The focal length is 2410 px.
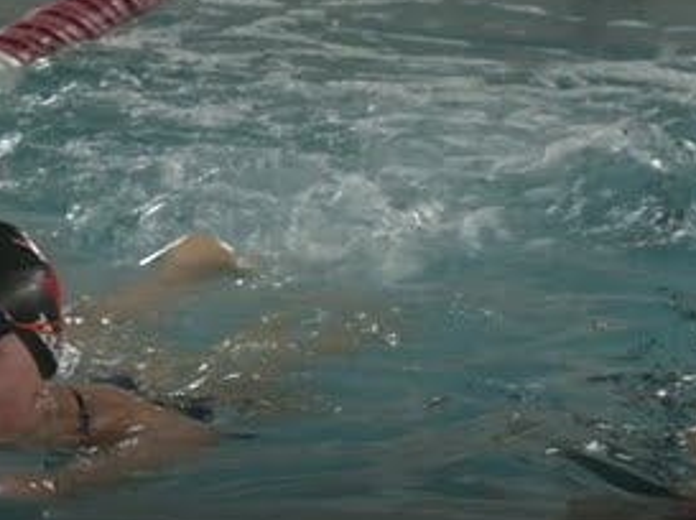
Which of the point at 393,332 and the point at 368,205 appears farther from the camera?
the point at 368,205

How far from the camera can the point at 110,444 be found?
4.99 m

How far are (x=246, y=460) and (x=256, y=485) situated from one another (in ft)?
0.54

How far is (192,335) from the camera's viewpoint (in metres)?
6.03

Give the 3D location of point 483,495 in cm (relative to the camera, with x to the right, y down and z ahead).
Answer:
(27, 47, 480)

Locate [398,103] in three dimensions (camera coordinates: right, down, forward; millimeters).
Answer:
(174, -531, 8227)

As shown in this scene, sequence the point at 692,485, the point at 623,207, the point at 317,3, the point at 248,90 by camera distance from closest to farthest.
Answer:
the point at 692,485
the point at 623,207
the point at 248,90
the point at 317,3

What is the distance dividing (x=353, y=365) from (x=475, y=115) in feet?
8.17

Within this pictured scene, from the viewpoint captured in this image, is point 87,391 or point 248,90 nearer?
point 87,391

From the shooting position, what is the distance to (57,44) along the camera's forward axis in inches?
346

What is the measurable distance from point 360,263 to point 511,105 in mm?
1782

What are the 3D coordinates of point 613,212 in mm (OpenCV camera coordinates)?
(772, -139, 7022)

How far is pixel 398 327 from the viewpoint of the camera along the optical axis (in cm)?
603

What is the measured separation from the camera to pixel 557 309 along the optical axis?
6230 mm

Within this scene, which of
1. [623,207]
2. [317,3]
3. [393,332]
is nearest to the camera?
[393,332]

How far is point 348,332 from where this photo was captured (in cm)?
597

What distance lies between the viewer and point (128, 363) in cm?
576

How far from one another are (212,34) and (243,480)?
4.65 metres

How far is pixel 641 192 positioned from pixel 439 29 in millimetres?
2587

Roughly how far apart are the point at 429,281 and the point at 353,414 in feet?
3.68

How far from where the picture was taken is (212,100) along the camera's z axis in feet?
27.1

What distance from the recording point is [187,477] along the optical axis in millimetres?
4858
